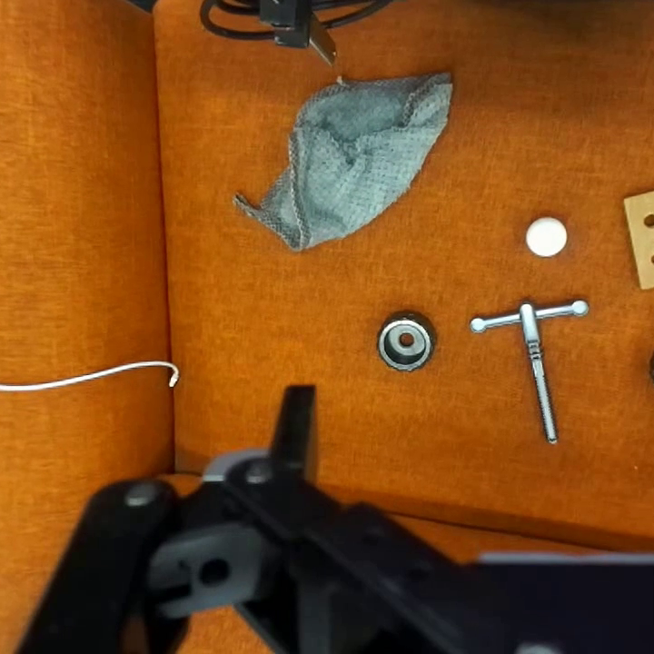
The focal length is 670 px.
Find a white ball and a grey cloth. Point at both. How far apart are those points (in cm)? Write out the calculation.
White ball: pixel (544, 232), depth ≈ 62.2 cm
Grey cloth: pixel (371, 123), depth ≈ 63.9 cm
Difference in the image plane ≈ 19.4 cm
Depth difference = 63.9 − 62.2 = 1.7 cm
Distance = √(difference in the image plane² + depth difference²) = √(19.4² + 1.7²) = 19.5 cm
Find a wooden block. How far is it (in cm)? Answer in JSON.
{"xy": [649, 210], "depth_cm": 61.5}
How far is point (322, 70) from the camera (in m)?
0.65
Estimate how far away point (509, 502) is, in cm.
72.6
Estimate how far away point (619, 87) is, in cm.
60.5
